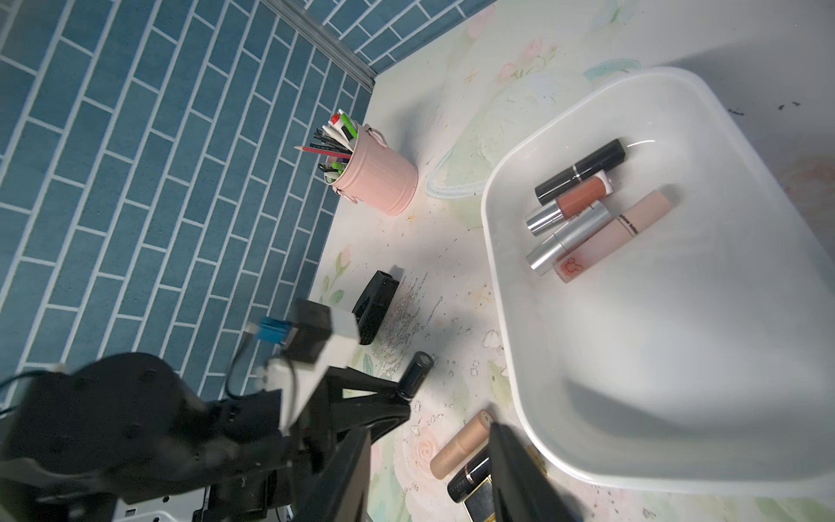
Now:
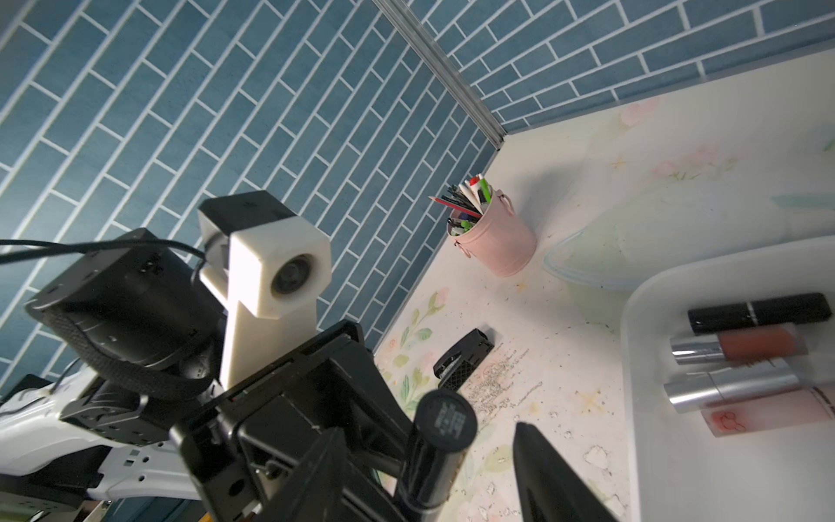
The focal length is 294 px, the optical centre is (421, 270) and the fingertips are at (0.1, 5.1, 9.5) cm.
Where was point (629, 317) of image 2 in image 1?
[487, 204]
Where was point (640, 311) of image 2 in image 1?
[497, 196]
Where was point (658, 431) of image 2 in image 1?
[527, 297]
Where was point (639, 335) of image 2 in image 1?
[501, 220]
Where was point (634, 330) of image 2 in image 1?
[494, 216]
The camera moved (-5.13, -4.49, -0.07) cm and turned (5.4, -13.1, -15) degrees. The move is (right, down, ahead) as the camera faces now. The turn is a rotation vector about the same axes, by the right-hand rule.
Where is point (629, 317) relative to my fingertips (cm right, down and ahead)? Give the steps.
In image 1: (487, 204)
Lens distortion: small, but non-square pixels can throw off triangulation
Depth ≈ 26.4 cm
Right of the camera ≈ 18.7 cm
Down from the camera ≈ 3.9 cm
From the fingertips = (right, down, depth) - fingertips = (18.7, 3.9, 26.4) - (0.1, 5.1, 9.5) = (18.6, -1.2, 16.9) cm
Is that point where the fingertips would close? no
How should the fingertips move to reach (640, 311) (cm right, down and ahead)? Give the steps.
In image 1: (497, 196)
Lens distortion: small, but non-square pixels can throw off triangulation
Depth ≈ 26.8 cm
Right of the camera ≈ 20.1 cm
Down from the camera ≈ 3.4 cm
From the fingertips = (right, down, depth) - fingertips = (20.1, 3.4, 26.8) - (0.1, 5.1, 9.5) = (20.0, -1.7, 17.3) cm
Is that point where the fingertips would close? no
